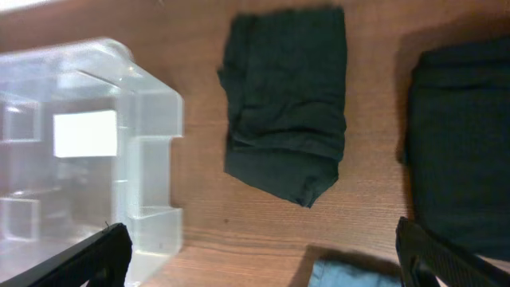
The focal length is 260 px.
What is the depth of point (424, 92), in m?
0.276
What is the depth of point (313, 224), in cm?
32.5
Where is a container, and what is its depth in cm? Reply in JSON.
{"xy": [91, 114], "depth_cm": 42.7}
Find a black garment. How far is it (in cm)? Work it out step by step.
Pixel: (282, 72)
Edges: (229, 107), (343, 107)
Size in the image = 343 − 229 = 114 px
Physical size ≈ 14.6 cm
Distance from the camera = focal length × physical size ÷ size in the image = 260 × 14.6 ÷ 114 = 33.3 cm
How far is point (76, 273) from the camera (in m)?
0.068
